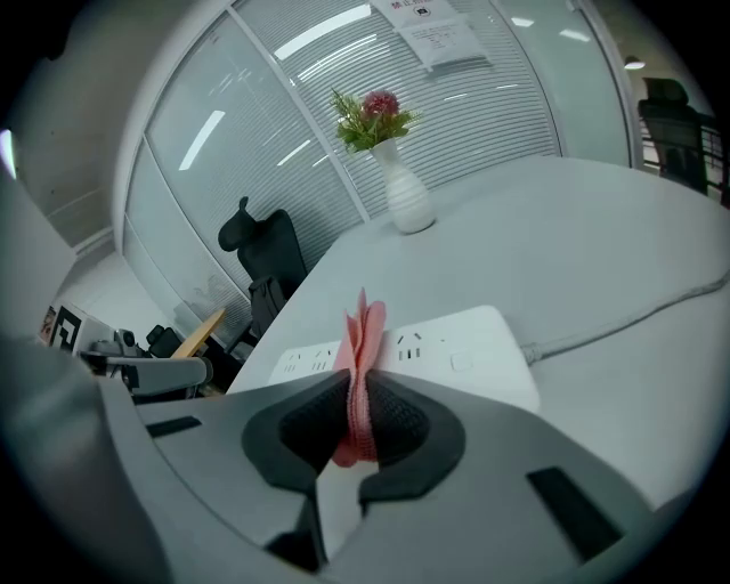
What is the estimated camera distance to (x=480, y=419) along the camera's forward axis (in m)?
0.046

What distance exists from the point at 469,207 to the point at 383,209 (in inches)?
18.55

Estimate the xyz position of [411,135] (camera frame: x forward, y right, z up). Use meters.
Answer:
(0.554, 0.200, 0.628)

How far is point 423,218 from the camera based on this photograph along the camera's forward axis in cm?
34.7

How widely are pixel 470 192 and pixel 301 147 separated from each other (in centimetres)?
74.0

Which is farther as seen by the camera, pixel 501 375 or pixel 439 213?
pixel 439 213

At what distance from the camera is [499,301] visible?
136 millimetres

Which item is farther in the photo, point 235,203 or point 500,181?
point 235,203

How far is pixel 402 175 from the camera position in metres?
0.313

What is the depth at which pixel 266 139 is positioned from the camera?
624 millimetres

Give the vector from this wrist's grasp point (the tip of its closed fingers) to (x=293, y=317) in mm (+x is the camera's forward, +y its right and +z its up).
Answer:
(231, -134, -8)

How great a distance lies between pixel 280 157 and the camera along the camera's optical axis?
67.6 centimetres

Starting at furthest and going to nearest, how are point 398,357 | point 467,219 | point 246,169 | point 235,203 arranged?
point 235,203 > point 246,169 > point 467,219 > point 398,357

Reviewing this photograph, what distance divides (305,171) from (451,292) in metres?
0.859

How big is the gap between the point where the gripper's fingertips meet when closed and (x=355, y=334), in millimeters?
23

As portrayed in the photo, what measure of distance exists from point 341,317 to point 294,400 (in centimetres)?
18.5

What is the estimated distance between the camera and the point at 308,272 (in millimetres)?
1011

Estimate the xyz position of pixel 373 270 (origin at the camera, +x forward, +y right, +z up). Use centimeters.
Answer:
(32.3, 2.1, 3.3)

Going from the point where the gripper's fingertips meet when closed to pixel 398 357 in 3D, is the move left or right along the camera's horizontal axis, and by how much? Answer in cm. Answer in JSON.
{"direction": "right", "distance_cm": 3.3}

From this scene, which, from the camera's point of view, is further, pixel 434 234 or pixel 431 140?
pixel 431 140

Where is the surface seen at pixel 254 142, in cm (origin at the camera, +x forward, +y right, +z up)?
(62.8, -54.4, 74.1)

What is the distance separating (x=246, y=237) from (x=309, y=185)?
40.8cm

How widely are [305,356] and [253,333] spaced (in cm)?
98.7

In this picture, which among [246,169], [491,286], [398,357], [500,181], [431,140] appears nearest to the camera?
[398,357]

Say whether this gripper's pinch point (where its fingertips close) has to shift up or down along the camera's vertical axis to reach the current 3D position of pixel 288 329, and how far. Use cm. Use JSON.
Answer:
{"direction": "down", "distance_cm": 2.5}

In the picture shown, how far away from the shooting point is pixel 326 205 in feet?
2.610

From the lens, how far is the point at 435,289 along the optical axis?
0.649ft
